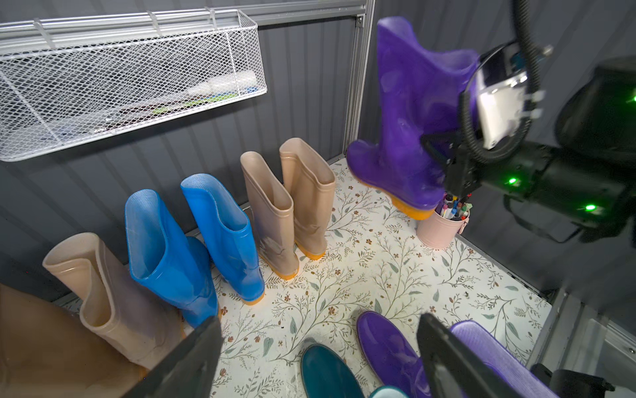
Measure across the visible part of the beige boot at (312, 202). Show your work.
Actual span ≈ 28.0 cm
Edge pixels: (303, 140), (321, 257)
Apparent span = √((321 - 303)² + (257 - 140)²) = 118 px
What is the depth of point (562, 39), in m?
0.384
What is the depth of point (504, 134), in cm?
23.0
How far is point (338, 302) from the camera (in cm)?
51.8
